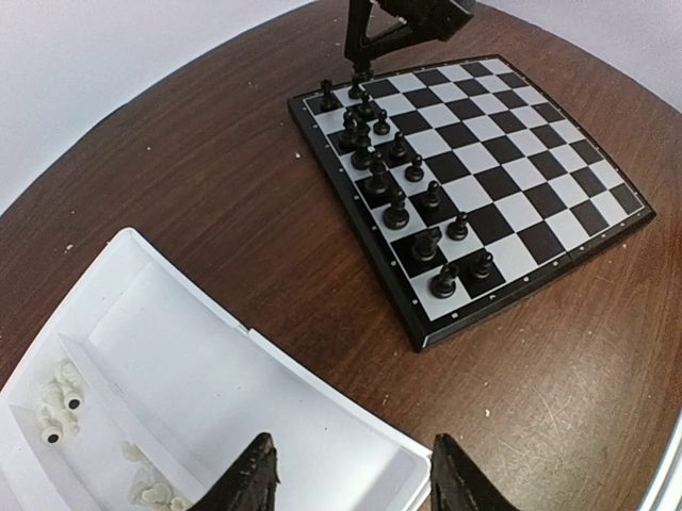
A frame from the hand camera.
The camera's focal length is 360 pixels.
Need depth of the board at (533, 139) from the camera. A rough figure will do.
0.30 meters.
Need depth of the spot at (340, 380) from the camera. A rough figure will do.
0.23 meters.
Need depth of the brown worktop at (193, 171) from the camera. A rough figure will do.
0.32 meters.
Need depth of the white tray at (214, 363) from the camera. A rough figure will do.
0.23 meters.
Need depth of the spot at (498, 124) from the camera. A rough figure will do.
0.31 meters.
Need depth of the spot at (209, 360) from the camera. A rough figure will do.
0.23 meters.
